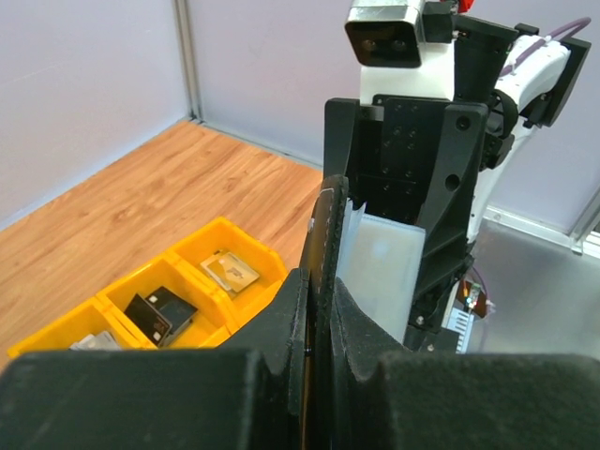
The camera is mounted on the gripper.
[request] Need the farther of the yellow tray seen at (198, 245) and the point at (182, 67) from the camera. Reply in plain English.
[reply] Seen from the camera, of the yellow tray seen at (198, 245) and the point at (182, 67) the further one is the point at (182, 67).
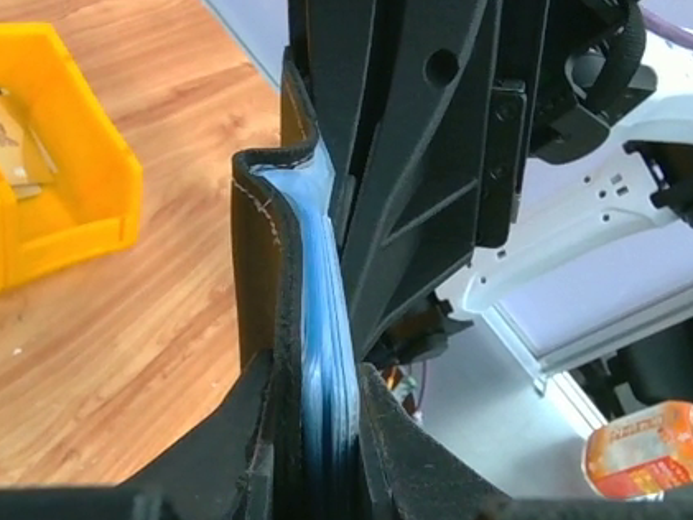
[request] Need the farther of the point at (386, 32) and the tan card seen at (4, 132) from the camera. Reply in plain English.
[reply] Seen from the camera, of the point at (386, 32) and the tan card seen at (4, 132) the further one is the tan card seen at (4, 132).
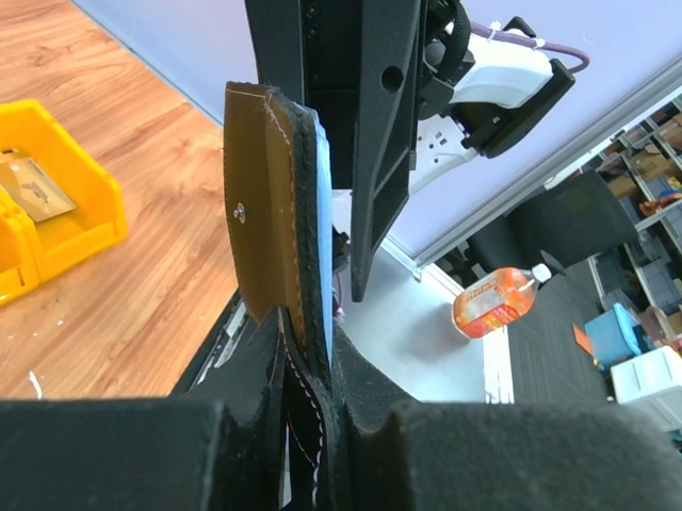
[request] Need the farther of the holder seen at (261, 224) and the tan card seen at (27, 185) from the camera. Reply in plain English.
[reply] Seen from the camera, of the holder seen at (261, 224) and the tan card seen at (27, 185) the further one is the tan card.
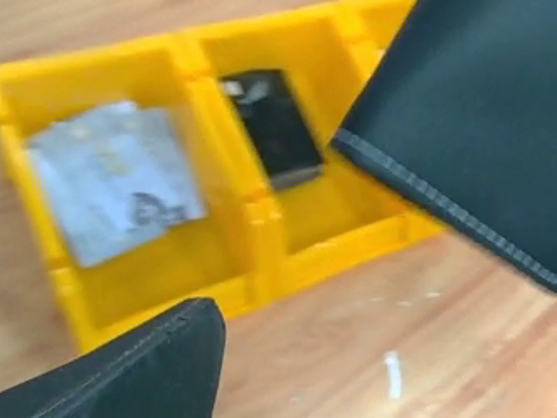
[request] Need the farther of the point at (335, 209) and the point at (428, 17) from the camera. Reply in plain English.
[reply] Seen from the camera, of the point at (335, 209) and the point at (428, 17) the further one is the point at (335, 209).
